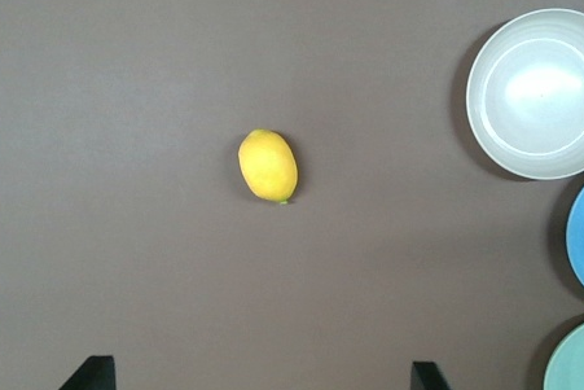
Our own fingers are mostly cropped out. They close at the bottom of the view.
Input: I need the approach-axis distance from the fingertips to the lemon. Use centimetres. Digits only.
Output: 41
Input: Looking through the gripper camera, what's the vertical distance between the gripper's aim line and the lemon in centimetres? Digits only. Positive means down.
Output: -7
